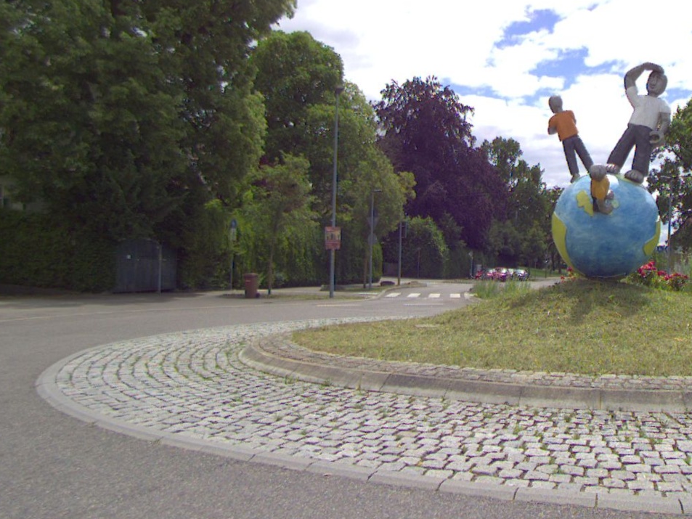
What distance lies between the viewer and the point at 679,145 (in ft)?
143

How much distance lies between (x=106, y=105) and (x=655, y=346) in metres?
22.5

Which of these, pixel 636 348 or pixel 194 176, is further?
pixel 194 176

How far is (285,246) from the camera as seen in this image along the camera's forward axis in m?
39.4

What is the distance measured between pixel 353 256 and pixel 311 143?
813 centimetres

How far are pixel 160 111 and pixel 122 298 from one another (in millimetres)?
6776

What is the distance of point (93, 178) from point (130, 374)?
18961mm

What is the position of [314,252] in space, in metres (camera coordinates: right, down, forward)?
(-1.73, -0.38, 42.64)

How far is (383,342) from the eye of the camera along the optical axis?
9357 mm

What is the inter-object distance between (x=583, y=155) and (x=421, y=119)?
66.8 meters

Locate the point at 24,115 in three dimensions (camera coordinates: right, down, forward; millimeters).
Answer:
(-11963, -5233, 29396)

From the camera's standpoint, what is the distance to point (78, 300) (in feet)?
74.5

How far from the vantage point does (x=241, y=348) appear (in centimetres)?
1066

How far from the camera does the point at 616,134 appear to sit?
1173 centimetres

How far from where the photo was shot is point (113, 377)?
8.84m

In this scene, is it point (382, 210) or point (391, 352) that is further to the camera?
point (382, 210)

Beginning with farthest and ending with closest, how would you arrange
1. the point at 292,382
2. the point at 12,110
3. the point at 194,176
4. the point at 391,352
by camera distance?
the point at 194,176 > the point at 12,110 > the point at 391,352 > the point at 292,382

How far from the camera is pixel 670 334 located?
866 cm

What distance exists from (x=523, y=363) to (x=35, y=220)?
80.8 ft

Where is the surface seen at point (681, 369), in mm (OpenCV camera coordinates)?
(3456, 1103, 6957)

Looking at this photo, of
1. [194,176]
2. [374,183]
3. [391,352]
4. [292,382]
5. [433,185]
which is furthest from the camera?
[433,185]

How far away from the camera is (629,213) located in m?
11.1

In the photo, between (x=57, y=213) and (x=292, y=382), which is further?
(x=57, y=213)
